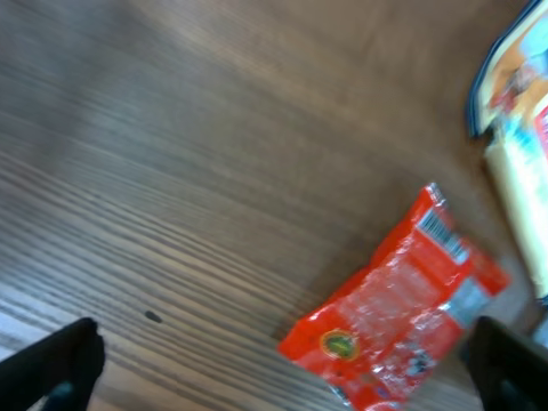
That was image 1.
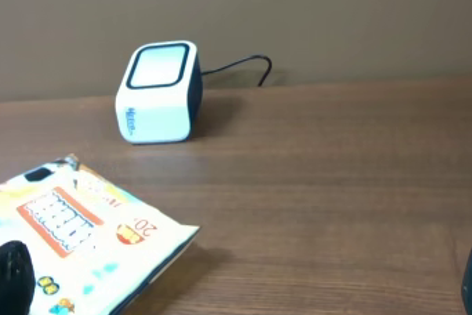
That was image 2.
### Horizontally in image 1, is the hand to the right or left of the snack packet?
Left.

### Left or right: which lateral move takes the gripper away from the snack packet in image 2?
Right.

